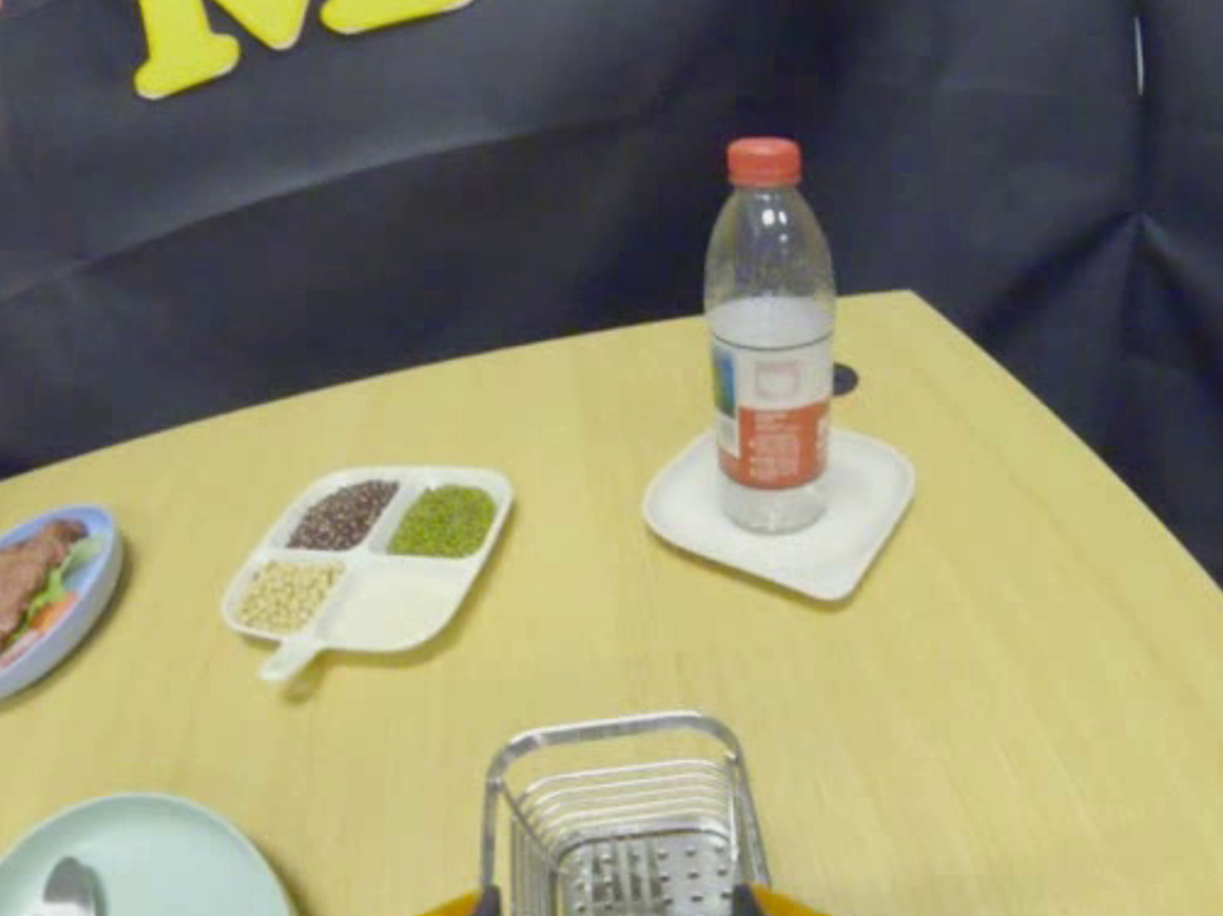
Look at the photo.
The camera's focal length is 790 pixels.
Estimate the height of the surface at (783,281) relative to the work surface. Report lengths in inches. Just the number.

6.2

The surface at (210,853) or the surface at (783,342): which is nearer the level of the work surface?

surface at (210,853)

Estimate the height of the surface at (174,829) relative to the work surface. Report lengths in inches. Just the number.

0.7

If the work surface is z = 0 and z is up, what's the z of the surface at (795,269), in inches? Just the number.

6.4

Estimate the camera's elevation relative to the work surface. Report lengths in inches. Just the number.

11.2

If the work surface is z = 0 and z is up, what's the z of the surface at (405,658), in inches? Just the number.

0.0

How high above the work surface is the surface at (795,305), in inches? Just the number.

5.7

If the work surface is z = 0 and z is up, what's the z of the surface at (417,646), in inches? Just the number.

0.0

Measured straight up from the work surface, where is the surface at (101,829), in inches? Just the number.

0.9

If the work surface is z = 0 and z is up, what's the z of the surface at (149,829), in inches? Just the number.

0.7

